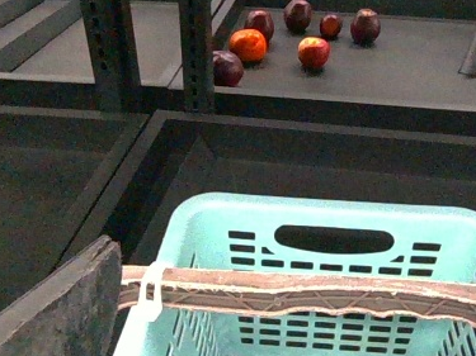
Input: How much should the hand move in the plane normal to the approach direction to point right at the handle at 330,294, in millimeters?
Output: Right 14 millimeters and down 96 millimeters.
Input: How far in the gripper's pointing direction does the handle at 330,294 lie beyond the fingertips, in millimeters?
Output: Approximately 80 millimeters.
